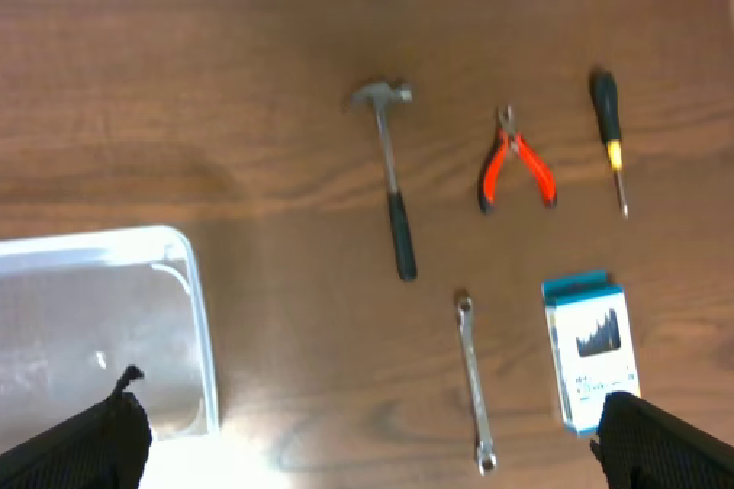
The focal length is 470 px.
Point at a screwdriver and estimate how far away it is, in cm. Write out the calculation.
Location: (602, 87)
Edges: (600, 69), (624, 217)
Size in pixels = sqrt((624 - 600)^2 + (217 - 69)^2) = 150 px
Real size: about 15.3 cm
Distance = focal length * real size / size in pixels = 470 * 15.3 / 150 = 47.9 cm
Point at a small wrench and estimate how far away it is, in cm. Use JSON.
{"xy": [486, 462], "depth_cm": 44.6}
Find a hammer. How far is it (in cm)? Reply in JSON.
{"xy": [377, 93], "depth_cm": 44.0}
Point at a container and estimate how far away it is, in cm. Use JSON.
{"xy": [39, 312], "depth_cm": 37.9}
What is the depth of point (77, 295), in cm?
38.5
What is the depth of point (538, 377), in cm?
46.2
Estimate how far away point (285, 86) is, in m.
0.428
